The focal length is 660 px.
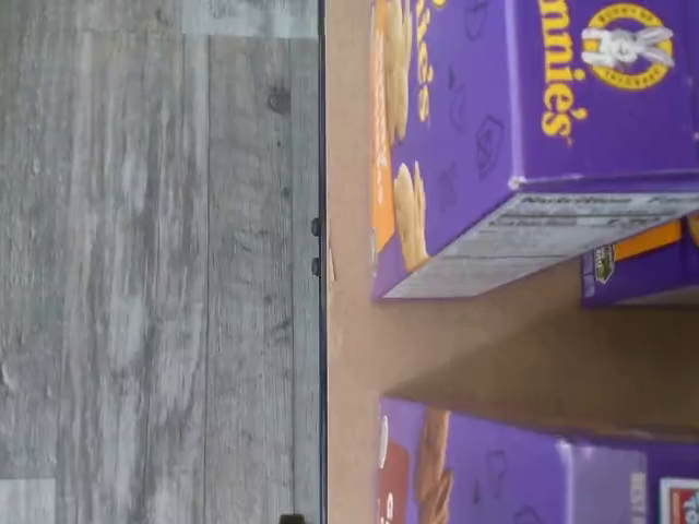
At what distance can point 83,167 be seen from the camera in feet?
1.210

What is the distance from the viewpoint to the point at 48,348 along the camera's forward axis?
1.158 feet

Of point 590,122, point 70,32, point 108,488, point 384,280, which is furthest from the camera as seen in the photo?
point 70,32

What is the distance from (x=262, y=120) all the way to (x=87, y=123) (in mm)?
97

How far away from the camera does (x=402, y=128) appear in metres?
0.205

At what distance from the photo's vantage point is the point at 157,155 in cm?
37.5

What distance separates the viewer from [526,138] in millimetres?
111

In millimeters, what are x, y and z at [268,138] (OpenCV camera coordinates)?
(-53, -79, 383)

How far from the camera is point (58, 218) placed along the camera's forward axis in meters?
0.363

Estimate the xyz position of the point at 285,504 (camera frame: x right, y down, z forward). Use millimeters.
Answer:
(-39, 124, 355)

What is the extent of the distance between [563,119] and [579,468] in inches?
2.24

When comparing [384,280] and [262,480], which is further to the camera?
[262,480]

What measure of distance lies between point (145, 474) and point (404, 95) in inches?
9.96

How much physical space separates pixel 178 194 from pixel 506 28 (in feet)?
0.944

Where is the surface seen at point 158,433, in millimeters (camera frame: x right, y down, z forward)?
(-107, 85, 353)

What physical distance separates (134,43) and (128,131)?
0.175ft

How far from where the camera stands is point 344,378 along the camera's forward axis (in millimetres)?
301

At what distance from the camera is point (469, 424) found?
0.154 metres

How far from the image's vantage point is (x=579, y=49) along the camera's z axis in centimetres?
11.3

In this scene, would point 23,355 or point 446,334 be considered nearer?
point 446,334

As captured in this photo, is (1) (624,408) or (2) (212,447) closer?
(1) (624,408)

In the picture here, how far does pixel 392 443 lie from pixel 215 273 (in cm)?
16.5

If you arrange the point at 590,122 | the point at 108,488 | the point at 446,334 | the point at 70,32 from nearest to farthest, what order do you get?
the point at 590,122 → the point at 446,334 → the point at 108,488 → the point at 70,32
